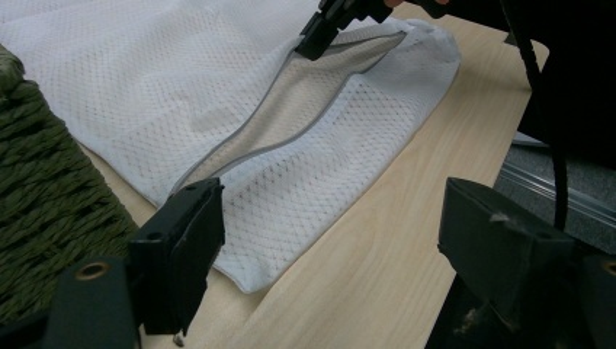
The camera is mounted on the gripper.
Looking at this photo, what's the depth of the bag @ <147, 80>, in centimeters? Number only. 29.0
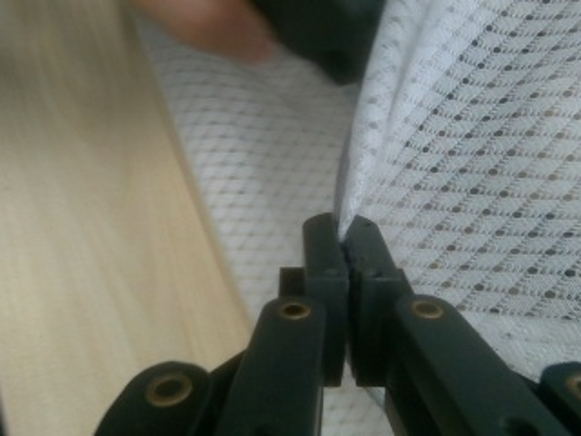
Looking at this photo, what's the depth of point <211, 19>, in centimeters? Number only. 11.1
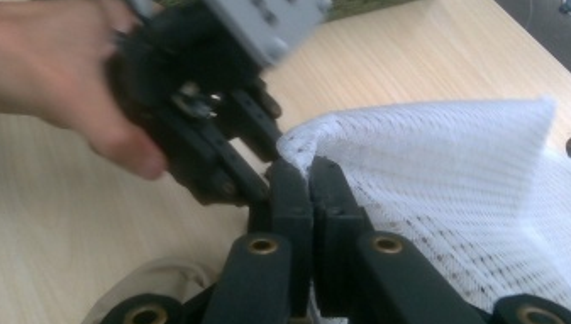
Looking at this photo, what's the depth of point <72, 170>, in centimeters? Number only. 25.2
